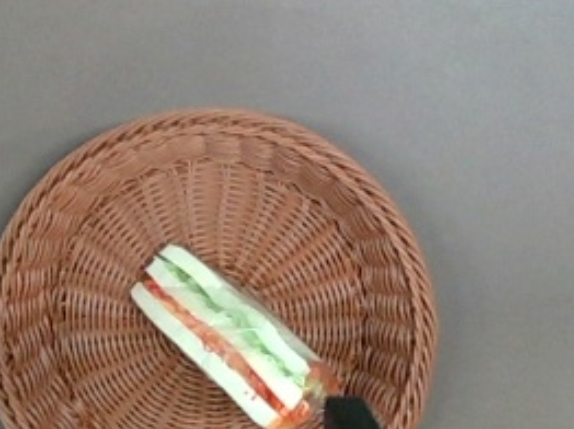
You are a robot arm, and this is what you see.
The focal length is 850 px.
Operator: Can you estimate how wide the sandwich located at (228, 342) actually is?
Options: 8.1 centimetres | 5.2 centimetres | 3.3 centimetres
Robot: 5.2 centimetres
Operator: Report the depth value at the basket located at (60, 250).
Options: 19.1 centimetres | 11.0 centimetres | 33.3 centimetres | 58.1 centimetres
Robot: 58.1 centimetres
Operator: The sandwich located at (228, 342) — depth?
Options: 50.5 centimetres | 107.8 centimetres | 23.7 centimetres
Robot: 50.5 centimetres
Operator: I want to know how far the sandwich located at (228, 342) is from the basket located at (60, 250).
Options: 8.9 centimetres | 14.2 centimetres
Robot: 14.2 centimetres
